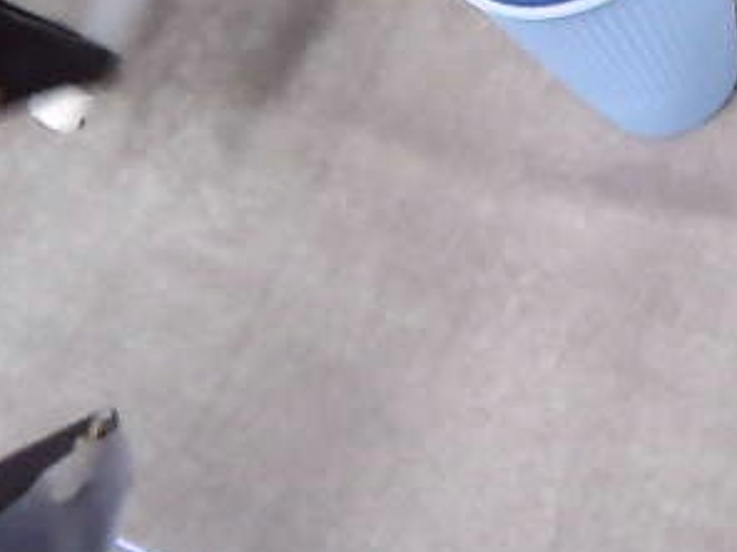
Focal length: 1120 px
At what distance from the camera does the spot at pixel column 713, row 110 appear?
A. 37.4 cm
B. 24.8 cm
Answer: A
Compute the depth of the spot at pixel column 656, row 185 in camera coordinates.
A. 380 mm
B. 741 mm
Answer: A
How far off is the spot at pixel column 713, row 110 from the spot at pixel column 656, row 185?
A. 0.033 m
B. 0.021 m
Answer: A
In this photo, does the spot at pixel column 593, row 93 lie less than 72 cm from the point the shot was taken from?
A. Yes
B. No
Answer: A
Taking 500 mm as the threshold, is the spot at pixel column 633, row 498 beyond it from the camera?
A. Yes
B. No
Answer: B
